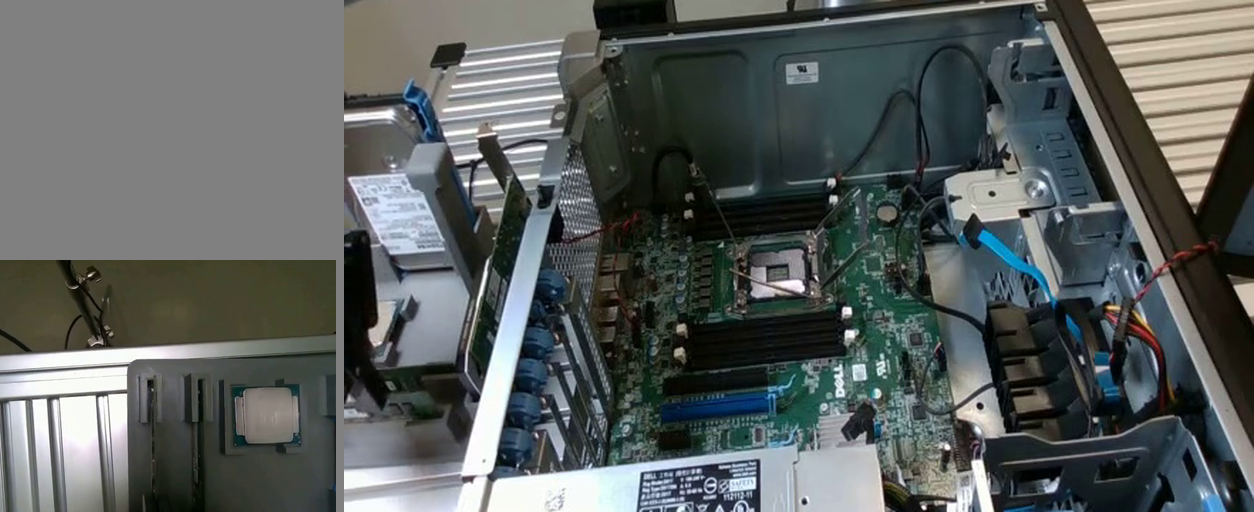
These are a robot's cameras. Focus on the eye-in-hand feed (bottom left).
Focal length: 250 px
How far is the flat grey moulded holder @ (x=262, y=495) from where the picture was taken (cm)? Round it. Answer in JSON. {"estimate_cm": 20}
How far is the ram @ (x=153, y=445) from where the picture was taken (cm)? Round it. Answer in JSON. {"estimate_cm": 19}
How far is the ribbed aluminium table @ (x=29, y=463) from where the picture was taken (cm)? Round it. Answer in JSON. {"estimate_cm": 20}
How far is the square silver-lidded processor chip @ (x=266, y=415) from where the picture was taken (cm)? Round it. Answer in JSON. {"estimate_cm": 18}
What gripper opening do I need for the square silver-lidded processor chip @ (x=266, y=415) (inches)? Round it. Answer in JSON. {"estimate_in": 2}
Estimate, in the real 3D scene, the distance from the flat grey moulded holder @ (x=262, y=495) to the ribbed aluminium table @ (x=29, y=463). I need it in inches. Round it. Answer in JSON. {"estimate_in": 7}
